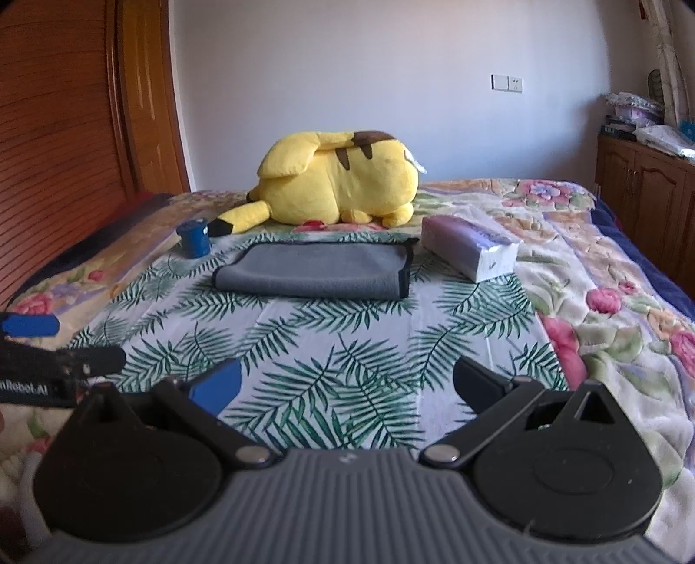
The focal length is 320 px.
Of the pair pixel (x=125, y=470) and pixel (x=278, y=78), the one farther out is pixel (x=278, y=78).
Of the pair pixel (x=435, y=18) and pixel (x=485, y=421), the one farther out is pixel (x=435, y=18).
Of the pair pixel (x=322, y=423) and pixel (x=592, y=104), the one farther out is pixel (x=592, y=104).
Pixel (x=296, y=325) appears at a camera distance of 39 cm.
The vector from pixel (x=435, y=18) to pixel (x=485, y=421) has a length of 179 cm.
